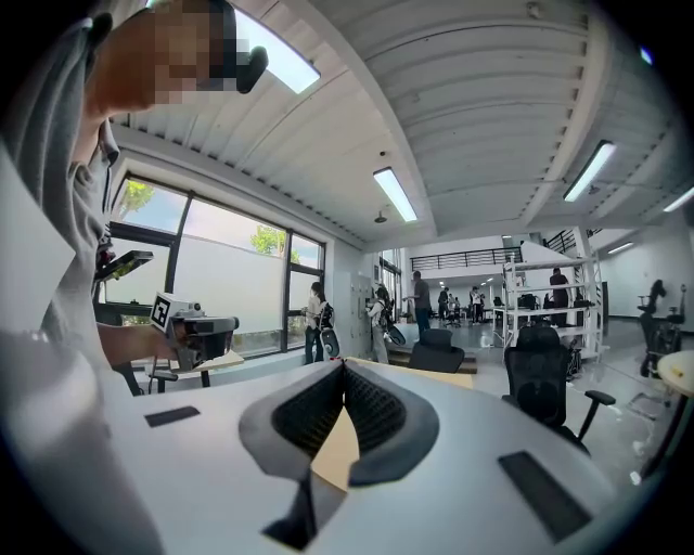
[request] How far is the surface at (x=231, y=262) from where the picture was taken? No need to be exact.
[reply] 204 centimetres
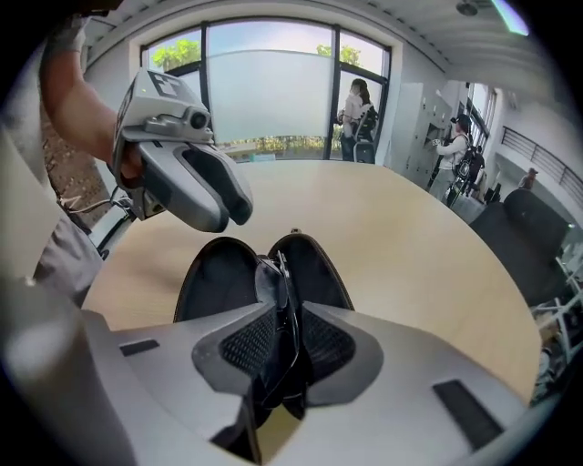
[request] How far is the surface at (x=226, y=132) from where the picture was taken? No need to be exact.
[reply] 158 centimetres
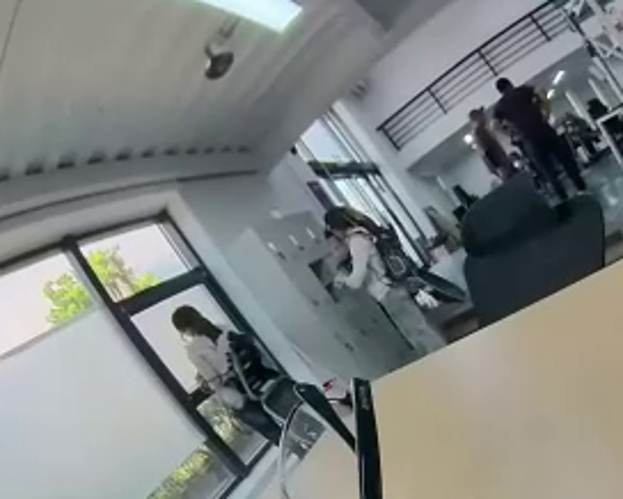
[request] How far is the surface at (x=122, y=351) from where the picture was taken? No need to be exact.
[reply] 226 centimetres
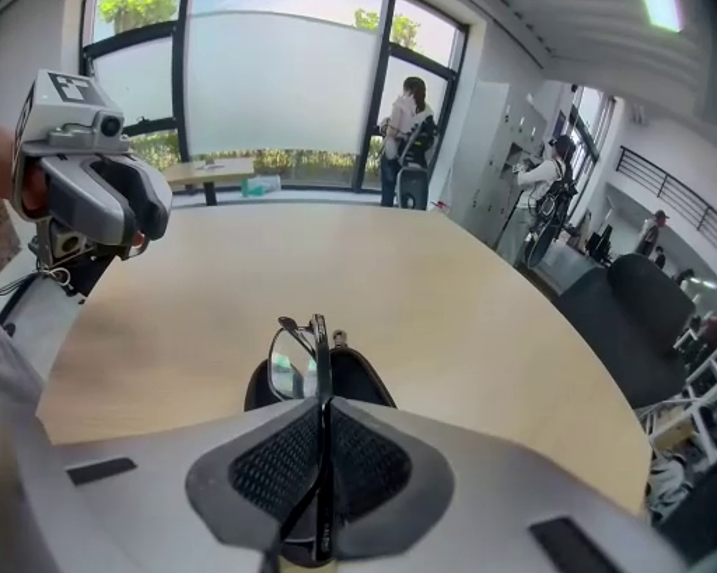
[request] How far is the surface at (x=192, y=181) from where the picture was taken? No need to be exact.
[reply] 86 centimetres
